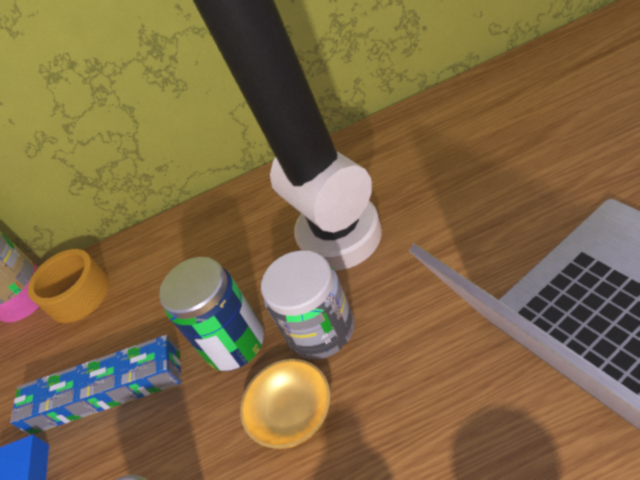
| farther target (the jar seen at x=308, y=304, the box seen at x=97, y=385) | box |
| farther target (the spot at x=306, y=275, the spot at x=584, y=44) | spot at x=584, y=44 |
| farther target (the spot at x=189, y=29, the spot at x=308, y=351) | spot at x=189, y=29 |
| farther target (the spot at x=42, y=254, the spot at x=270, y=294) | spot at x=42, y=254 |
| estimated 3D distance, the box seen at x=97, y=385 to the jar seen at x=308, y=304 (mm) | 276 |
| the bowl seen at x=285, y=404 depth value (mm) | 595 |
| the spot at x=428, y=299 depth (mm) | 638 |
